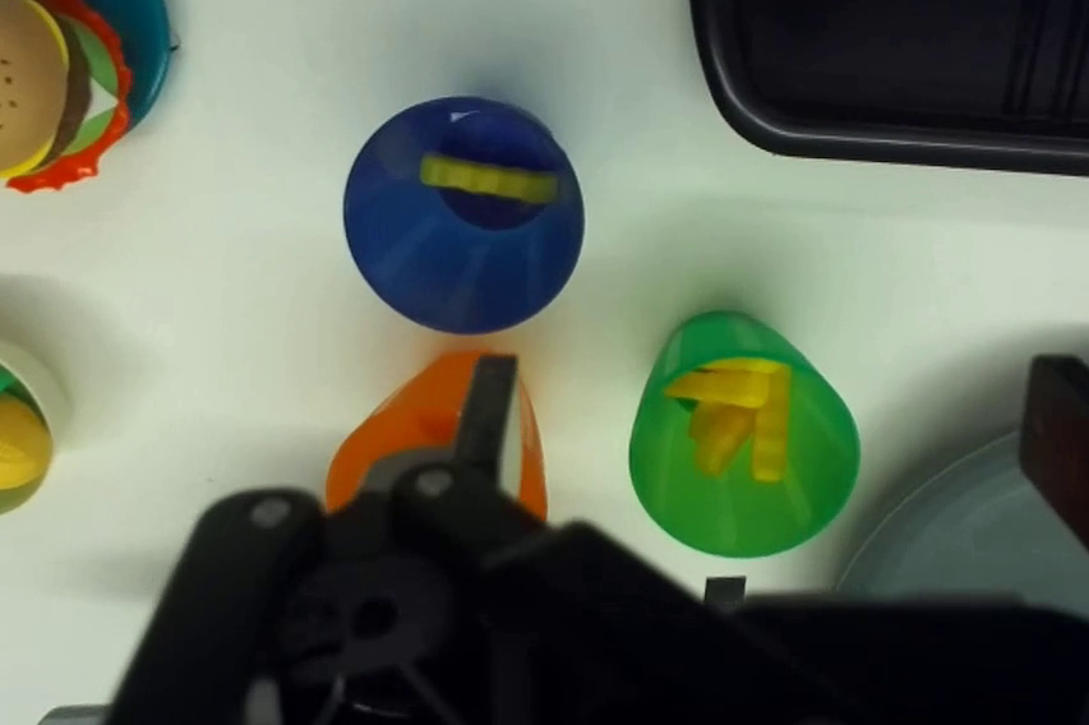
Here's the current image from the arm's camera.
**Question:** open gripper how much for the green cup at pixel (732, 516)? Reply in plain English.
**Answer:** I'd put it at 81 mm.

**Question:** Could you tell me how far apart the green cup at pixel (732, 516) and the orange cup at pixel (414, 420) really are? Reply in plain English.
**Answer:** It comes to 121 mm.

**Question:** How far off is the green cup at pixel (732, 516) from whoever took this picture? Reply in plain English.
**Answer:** About 344 mm.

